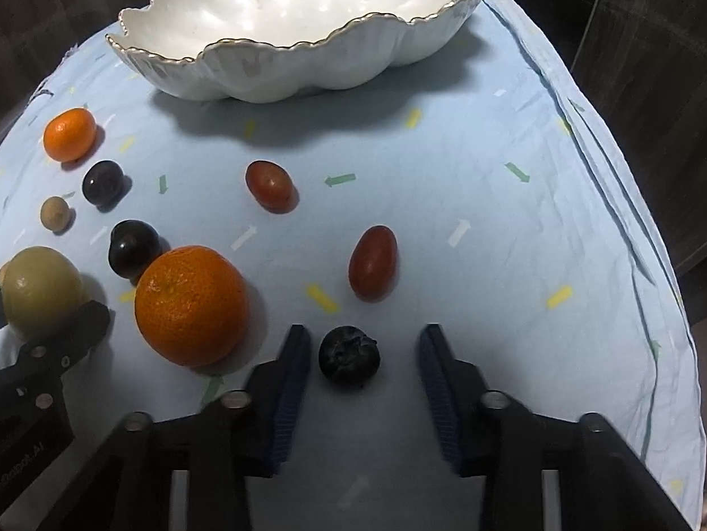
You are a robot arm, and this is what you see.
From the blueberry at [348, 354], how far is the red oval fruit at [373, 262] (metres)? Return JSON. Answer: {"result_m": 0.036}
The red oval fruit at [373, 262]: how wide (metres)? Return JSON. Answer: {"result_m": 0.018}
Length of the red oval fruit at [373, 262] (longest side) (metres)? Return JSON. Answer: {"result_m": 0.030}
